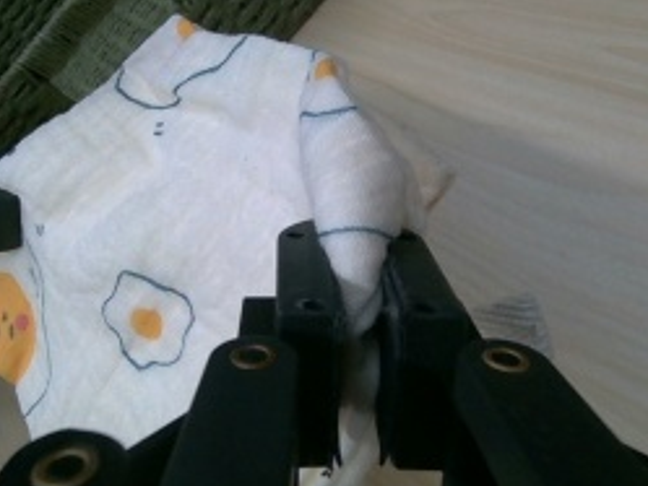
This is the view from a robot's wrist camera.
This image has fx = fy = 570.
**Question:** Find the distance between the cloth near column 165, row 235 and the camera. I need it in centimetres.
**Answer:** Estimated at 14.6 centimetres.

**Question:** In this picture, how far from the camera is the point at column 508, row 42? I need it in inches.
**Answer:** Roughly 11.3 inches.

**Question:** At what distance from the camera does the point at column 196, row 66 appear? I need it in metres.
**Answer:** Estimated at 0.165 metres.

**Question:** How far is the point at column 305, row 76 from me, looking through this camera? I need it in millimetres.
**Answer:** Looks like 139 millimetres.

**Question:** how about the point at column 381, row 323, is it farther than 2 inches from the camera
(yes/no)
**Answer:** yes

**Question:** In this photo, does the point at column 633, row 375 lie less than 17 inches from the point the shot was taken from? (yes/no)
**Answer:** yes

